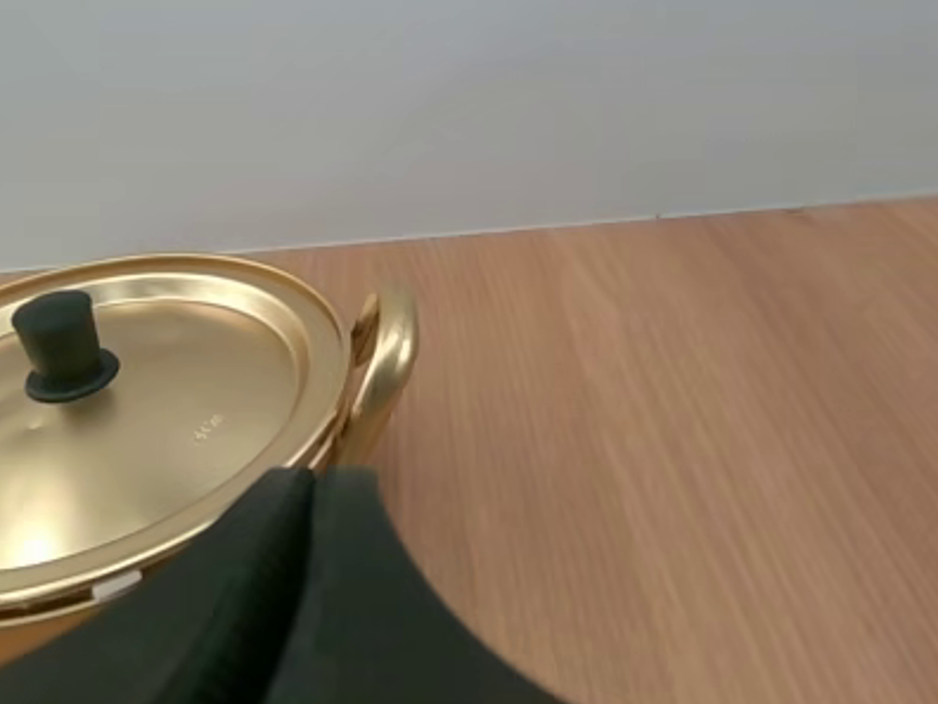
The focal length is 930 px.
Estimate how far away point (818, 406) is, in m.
0.350
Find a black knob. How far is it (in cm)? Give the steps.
Location: (74, 368)
Opposite edges: (55, 293), (77, 400)
Size in the image = sqrt((77 - 55)^2 + (400 - 293)^2) = 109 px
Physical size ≈ 3.1 cm
Depth = focal length * physical size / size in the image = 930 * 3.1 / 109 = 26.4 cm
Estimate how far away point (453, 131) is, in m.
0.473
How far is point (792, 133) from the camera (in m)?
0.477
